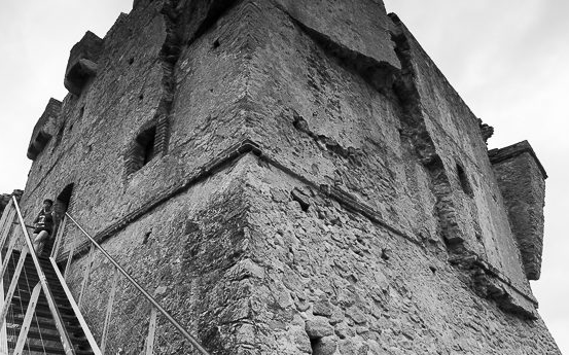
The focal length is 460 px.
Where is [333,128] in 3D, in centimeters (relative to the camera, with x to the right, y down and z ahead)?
(64, -67, 624)

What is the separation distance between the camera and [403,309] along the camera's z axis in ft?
17.6

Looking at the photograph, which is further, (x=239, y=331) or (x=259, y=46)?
(x=259, y=46)

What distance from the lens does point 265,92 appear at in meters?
5.43

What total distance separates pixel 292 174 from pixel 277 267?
1.28m

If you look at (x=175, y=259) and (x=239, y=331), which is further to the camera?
(x=175, y=259)

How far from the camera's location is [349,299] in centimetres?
466

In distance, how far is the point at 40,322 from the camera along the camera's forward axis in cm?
570

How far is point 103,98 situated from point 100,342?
5642mm

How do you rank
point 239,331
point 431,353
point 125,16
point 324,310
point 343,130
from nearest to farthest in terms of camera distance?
point 239,331 < point 324,310 < point 431,353 < point 343,130 < point 125,16

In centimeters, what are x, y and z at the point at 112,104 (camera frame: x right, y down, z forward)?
(-329, -140, 847)

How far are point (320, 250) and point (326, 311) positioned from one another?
2.11 ft

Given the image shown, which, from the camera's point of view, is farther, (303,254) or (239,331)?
(303,254)

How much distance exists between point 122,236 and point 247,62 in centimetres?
282

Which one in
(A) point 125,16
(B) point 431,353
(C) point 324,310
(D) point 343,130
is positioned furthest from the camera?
(A) point 125,16

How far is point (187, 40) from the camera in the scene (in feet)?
23.4

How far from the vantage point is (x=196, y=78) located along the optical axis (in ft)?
20.8

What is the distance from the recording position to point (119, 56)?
943 centimetres

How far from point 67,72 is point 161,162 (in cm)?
679

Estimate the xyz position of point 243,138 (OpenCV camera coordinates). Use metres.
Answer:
(-0.45, -0.42, 4.82)

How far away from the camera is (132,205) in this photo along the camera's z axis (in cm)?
614

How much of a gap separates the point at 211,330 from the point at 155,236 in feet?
6.20

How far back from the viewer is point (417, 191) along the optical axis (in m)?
7.42
